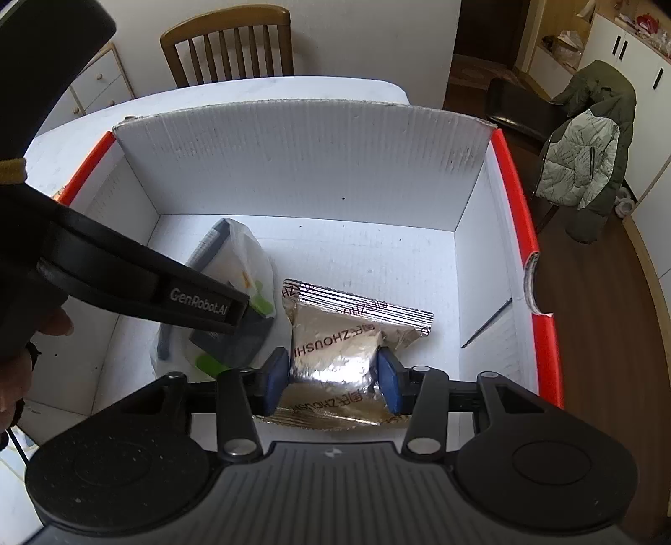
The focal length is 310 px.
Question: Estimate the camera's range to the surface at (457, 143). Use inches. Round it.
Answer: It's about 7 in away.

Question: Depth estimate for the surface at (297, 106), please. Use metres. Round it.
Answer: 0.17 m, roughly.

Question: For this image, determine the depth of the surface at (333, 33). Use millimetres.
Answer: That's 826 mm.

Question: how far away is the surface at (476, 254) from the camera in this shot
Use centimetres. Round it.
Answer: 19 cm.

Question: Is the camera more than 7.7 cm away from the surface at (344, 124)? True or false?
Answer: True.

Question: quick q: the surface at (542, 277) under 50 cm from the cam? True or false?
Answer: False.

